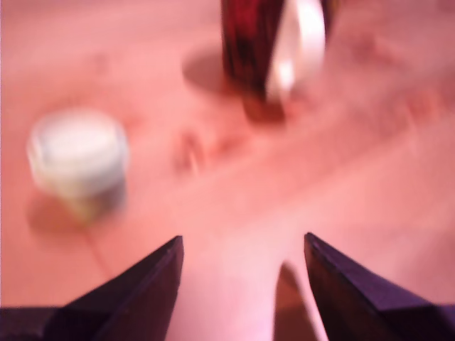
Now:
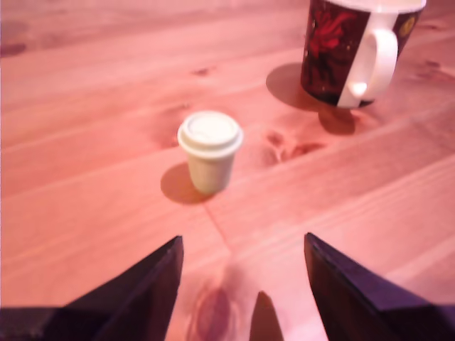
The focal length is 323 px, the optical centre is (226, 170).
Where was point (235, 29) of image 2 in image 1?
[147, 4]
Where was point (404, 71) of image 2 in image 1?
[340, 48]
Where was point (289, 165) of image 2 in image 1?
[206, 174]
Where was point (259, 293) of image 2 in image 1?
out of view
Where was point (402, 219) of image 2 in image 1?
[341, 234]
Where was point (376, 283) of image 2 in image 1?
on the gripper
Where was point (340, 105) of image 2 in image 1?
[268, 96]
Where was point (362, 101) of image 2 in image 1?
[292, 87]
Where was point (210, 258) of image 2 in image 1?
hidden
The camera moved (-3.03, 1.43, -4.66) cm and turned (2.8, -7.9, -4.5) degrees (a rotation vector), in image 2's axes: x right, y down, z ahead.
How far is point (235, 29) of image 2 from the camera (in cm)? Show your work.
Match in image 1: (147, 4)
Lens distortion: small
Without the rotation = (147, 4) rotated by (-2.8, 7.9, 4.5) degrees = (206, 23)
Shift in x = 206 − 235 = -29 px
Pixels from centre = 206 − 226 = -20 px
Depth = (focal length × move right − pixels from centre × move ahead) ÷ shift = (323 × (-3.03) − (-20) × (-4.66)) ÷ (-29) = (-978.69 − 93.2) ÷ (-29) = -1071.89 ÷ (-29) = 37.0 cm
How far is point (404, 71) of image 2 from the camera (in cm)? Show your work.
Match in image 1: (340, 48)
Lens distortion: small
Without the rotation = (340, 48) rotated by (-2.8, 7.9, 4.5) degrees = (400, 70)
Shift in x = 400 − 404 = -4 px, too small to triangulate
Depth by eye ≈ 31.9 cm
